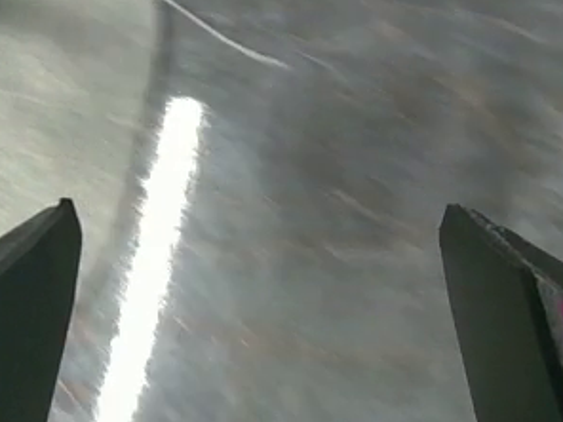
Between the spot at pixel (x=78, y=185) and the spot at pixel (x=170, y=175), how far is it, in centimeters? Round it.
3 cm
What is the Euclidean distance between the spot at pixel (x=411, y=42) and the spot at pixel (x=145, y=101), in centimeters? Round it.
8 cm
Tell me the distance from the viewpoint to the spot at pixel (x=78, y=185). [centimeters] Round it.
23 cm
Along the viewing direction, how far away is the spot at pixel (x=210, y=337), in centimeters? Round it.
24 cm
How far away from the viewer does the spot at pixel (x=170, y=175) sit, in centimeters? Round it.
23 cm
